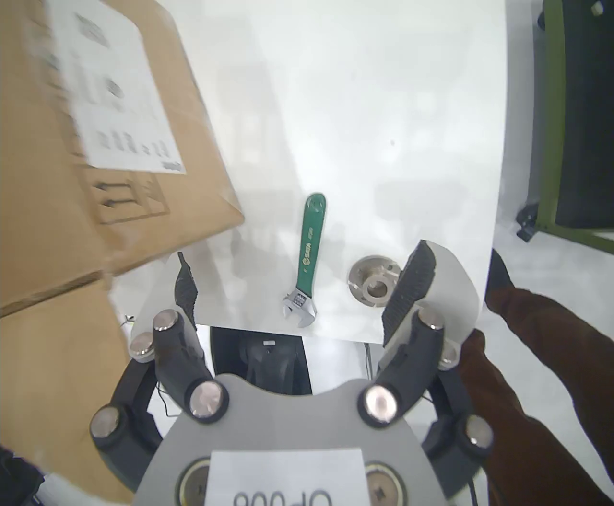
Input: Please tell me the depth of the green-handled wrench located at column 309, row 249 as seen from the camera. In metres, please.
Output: 0.240 m
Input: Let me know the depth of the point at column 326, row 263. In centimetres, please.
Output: 24.9 cm
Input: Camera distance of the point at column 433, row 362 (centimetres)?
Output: 6.8 cm
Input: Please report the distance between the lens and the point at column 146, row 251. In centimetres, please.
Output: 13.9 cm
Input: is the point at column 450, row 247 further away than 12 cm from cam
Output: yes
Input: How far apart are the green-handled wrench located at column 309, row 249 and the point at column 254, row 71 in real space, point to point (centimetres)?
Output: 18.2 cm
